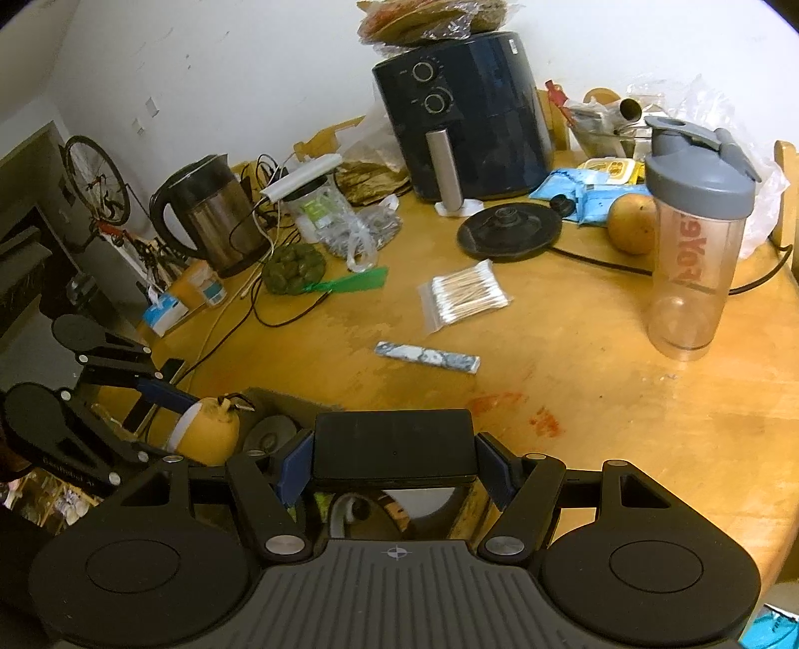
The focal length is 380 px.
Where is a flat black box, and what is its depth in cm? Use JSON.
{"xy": [395, 442], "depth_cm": 13.0}
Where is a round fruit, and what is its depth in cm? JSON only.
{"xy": [632, 222], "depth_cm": 34.3}
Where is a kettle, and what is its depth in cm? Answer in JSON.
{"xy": [210, 215], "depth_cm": 68.9}
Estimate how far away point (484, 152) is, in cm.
51.8
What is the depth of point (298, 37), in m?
0.79
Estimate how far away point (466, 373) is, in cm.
35.3
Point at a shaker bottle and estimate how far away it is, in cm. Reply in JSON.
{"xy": [694, 240], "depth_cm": 19.0}
